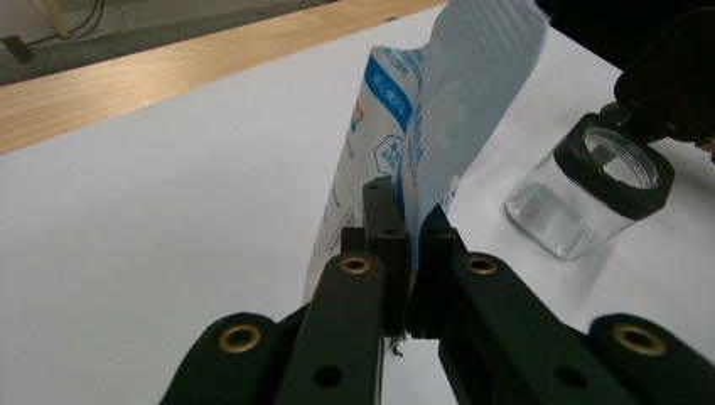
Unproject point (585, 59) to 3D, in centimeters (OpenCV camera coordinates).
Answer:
(34.3, -21.4, 54.5)

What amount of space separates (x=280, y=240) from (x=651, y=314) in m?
0.290

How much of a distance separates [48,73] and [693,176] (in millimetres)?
1695

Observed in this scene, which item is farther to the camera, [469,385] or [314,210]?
[314,210]

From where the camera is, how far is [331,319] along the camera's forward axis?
60 millimetres

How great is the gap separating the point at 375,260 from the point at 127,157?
0.790 feet

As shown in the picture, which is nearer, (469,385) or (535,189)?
(469,385)

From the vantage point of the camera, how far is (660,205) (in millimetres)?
231

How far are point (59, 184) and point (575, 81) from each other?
0.568 meters

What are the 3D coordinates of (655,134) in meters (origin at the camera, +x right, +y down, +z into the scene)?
(0.225, -0.052, 0.274)

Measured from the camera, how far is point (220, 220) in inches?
9.40

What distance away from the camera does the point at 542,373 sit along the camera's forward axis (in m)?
0.049

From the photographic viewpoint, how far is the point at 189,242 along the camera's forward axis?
0.225 metres

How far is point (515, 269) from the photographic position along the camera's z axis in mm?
276

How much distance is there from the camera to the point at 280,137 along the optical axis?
0.970ft

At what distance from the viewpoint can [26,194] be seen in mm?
217

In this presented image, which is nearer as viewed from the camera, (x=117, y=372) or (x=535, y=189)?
(x=117, y=372)
